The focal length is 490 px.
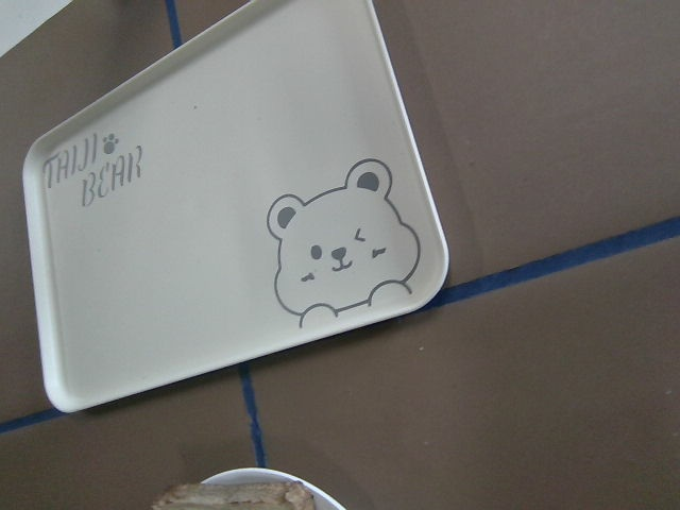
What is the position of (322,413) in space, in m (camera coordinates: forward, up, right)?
(0.340, -0.111, -0.013)

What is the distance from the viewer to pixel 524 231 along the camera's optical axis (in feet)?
0.976

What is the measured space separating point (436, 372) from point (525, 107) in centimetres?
17.4

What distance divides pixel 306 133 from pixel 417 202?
0.342ft

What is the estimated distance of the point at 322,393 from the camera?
34.1 cm

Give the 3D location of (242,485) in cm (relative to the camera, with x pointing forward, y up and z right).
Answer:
(31.5, -14.9, -6.3)

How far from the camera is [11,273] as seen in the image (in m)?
0.506

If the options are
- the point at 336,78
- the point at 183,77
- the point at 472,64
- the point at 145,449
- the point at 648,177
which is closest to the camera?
the point at 648,177

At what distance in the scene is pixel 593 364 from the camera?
0.274 meters

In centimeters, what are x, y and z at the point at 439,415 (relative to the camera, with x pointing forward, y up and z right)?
(30.7, -10.1, 6.1)

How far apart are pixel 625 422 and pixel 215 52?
39.9 cm

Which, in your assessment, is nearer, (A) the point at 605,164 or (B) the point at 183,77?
(A) the point at 605,164

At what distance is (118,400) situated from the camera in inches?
16.58

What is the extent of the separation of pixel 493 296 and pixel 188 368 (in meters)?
0.240

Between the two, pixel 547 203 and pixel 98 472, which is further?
pixel 98 472

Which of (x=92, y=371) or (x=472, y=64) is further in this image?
(x=92, y=371)

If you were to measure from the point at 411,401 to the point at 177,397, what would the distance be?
0.194 meters

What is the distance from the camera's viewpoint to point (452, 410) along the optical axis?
0.997 ft

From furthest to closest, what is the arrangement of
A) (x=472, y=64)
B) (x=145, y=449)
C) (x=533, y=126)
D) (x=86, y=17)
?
(x=86, y=17)
(x=145, y=449)
(x=472, y=64)
(x=533, y=126)

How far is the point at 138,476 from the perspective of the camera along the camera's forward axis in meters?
0.402

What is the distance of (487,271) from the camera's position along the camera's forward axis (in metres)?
0.304

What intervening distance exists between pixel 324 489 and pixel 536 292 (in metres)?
0.191

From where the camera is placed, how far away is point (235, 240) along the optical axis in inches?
15.20
